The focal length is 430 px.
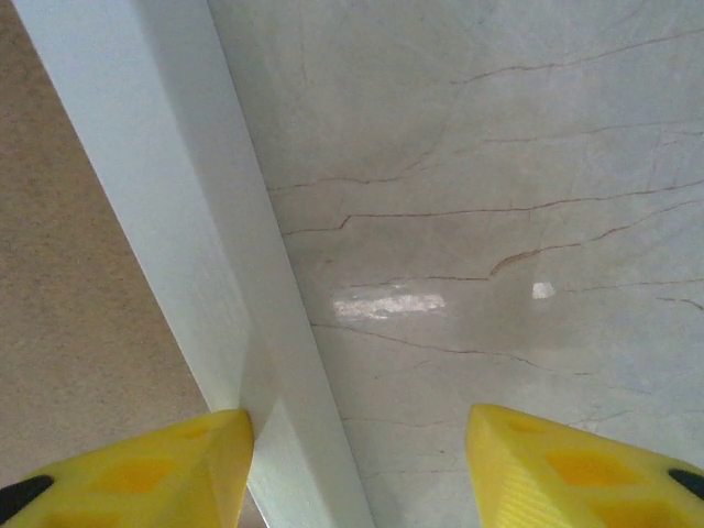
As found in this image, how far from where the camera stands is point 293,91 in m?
0.083

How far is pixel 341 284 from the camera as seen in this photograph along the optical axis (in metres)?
0.102

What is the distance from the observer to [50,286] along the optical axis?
112 mm

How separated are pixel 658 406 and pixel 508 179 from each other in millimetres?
72

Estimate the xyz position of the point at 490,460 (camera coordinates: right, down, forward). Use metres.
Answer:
(0.026, 0.035, 0.077)

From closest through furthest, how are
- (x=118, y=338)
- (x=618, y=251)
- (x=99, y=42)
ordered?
(x=99, y=42) < (x=618, y=251) < (x=118, y=338)

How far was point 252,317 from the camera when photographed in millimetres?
83

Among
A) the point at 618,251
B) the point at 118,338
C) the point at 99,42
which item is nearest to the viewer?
the point at 99,42

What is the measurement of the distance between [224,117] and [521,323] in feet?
0.258

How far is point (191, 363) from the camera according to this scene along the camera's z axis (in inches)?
3.60

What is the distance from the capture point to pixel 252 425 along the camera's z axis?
0.311 feet

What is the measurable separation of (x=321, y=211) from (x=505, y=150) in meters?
0.039

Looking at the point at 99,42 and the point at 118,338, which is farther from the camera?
the point at 118,338

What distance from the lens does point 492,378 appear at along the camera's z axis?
0.357 ft

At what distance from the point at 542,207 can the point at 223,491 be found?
0.268 feet

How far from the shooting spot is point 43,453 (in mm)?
144

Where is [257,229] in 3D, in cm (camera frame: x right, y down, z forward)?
(-1.8, -0.7, 8.9)

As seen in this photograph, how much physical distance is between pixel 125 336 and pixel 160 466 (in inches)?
2.21

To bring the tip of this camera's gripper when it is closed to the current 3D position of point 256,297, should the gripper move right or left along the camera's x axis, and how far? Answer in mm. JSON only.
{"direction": "left", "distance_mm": 19}

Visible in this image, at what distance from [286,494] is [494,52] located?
10.6 centimetres

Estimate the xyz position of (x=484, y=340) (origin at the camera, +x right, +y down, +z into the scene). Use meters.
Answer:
(0.033, 0.018, 0.104)

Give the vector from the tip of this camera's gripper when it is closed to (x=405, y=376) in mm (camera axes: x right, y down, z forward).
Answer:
(14, -6, 19)

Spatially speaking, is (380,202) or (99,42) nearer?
(99,42)

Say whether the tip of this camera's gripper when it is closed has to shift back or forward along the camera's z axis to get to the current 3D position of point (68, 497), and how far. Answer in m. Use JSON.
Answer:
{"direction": "back", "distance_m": 0.034}

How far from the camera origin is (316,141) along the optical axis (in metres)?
0.087

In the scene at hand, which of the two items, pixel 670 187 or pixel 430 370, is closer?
pixel 670 187

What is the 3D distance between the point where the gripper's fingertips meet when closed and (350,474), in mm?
37
